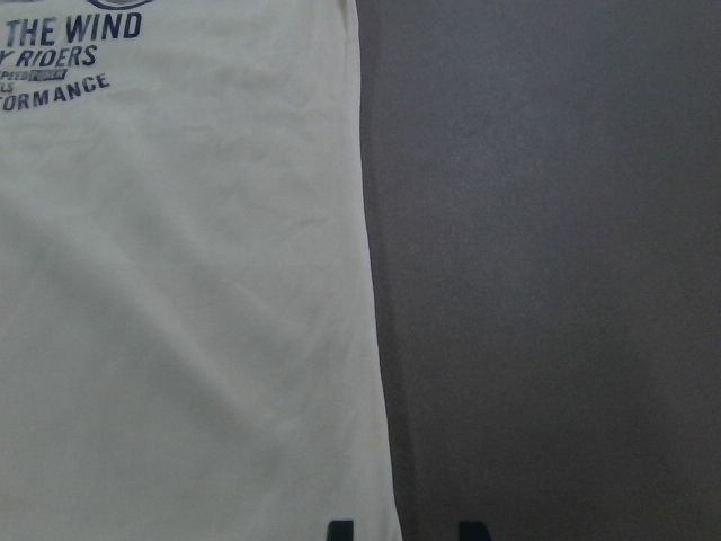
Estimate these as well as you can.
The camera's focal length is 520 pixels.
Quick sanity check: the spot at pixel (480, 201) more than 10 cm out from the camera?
yes

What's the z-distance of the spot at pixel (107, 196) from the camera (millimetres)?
225

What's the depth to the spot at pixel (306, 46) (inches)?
10.4

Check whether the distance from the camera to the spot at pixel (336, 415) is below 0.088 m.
no

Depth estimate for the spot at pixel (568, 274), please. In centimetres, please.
21.0

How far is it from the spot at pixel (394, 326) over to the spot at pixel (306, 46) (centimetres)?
15.4

